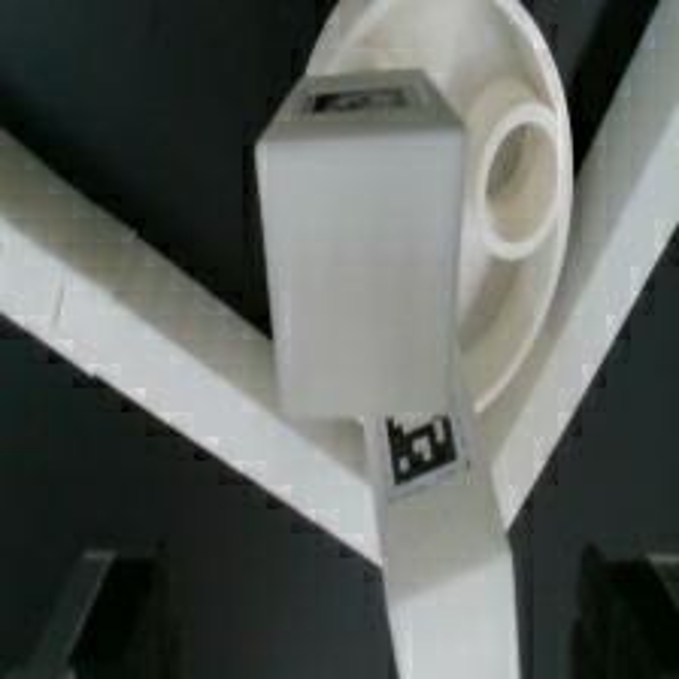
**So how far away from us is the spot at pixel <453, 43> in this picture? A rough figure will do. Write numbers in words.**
seventeen centimetres

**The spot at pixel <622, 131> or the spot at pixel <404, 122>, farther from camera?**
the spot at pixel <622, 131>

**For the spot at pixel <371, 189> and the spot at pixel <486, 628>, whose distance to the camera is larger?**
the spot at pixel <486, 628>

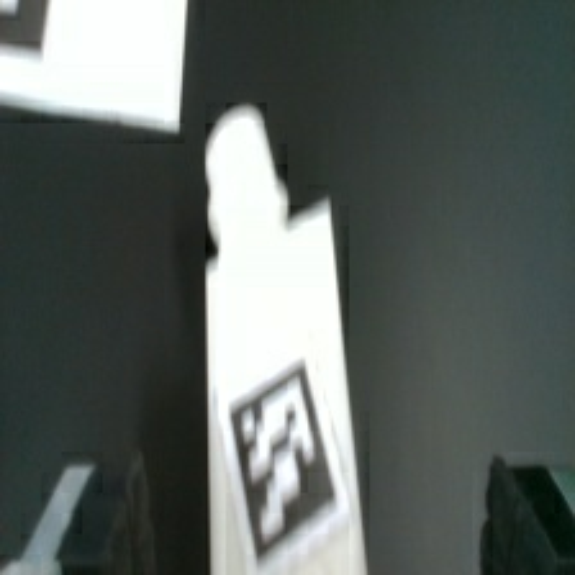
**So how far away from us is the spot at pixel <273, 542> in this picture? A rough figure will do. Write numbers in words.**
nine centimetres

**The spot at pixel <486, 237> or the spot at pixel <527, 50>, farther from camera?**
the spot at pixel <527, 50>

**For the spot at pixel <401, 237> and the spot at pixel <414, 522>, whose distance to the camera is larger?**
the spot at pixel <401, 237>

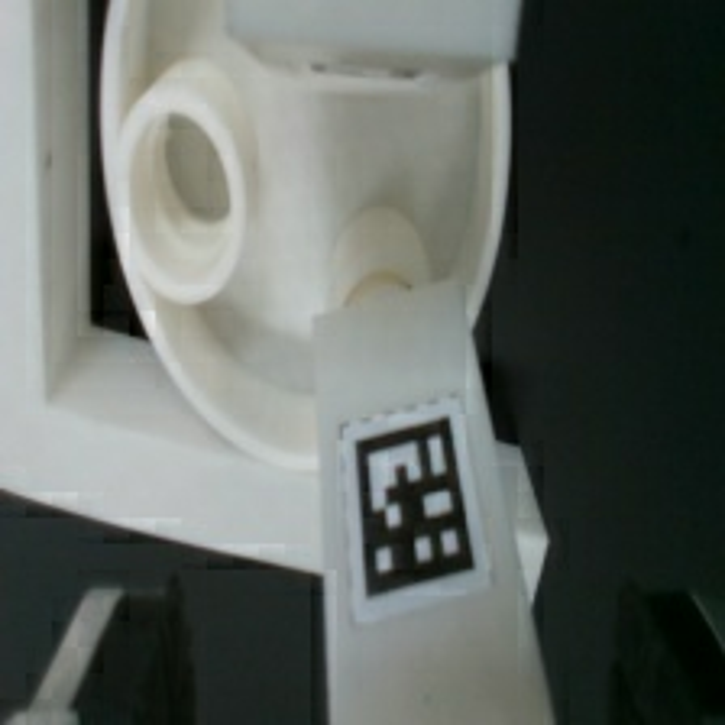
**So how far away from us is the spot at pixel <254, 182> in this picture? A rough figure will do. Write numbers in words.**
fourteen centimetres

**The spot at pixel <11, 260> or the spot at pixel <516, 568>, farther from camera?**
the spot at pixel <11, 260>

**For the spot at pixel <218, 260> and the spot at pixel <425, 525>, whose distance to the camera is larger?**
the spot at pixel <218, 260>

